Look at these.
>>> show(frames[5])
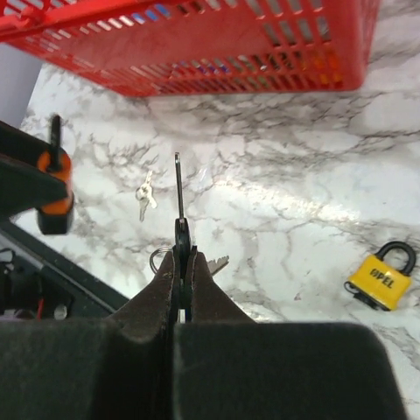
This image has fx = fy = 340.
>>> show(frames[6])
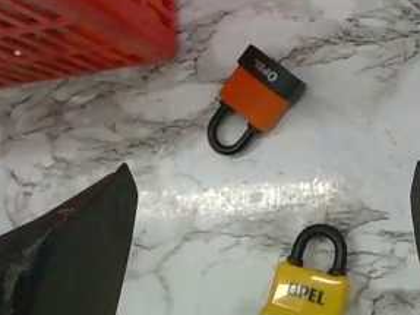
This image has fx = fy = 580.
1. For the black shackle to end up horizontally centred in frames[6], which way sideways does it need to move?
left
